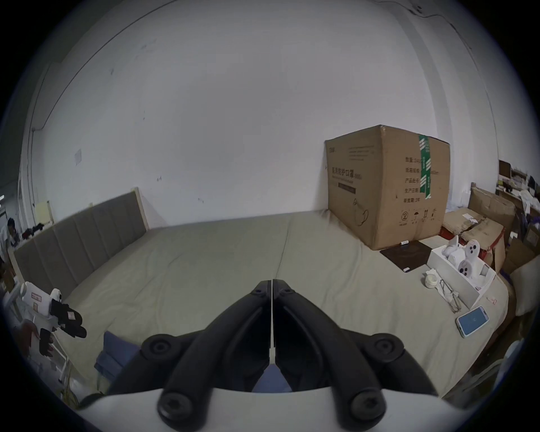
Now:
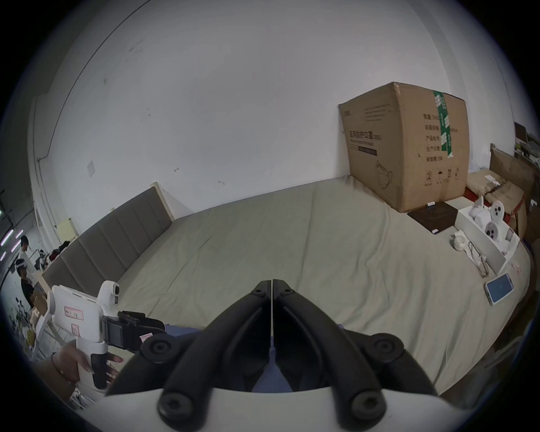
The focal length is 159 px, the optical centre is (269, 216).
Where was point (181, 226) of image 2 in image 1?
[155, 237]
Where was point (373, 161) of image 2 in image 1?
[351, 199]
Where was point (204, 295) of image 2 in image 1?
[169, 312]
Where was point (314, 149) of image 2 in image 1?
[296, 181]
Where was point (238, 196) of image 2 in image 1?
[215, 216]
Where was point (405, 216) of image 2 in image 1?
[377, 254]
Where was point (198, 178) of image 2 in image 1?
[179, 192]
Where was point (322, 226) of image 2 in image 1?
[294, 257]
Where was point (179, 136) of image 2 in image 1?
[168, 146]
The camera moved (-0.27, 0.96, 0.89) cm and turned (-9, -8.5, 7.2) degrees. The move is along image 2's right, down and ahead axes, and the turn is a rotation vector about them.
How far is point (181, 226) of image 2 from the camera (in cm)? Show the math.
Same point in image 1: (155, 237)
Lens distortion: too large to triangulate
Depth by eye ≈ 104.5 cm
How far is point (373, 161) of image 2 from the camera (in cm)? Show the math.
Same point in image 1: (351, 199)
Lens distortion: too large to triangulate
Depth by eye ≈ 64.8 cm
